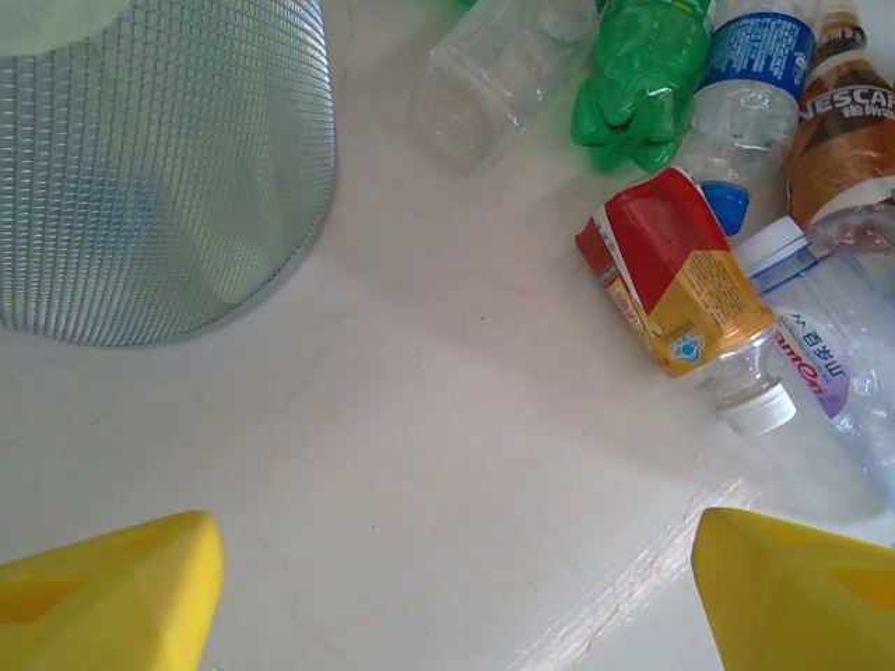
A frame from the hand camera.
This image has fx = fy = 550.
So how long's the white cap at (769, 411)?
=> Approximately 2.8 cm
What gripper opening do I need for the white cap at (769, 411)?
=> Approximately 1.7 cm
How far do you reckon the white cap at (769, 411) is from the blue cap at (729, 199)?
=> Approximately 11.0 cm
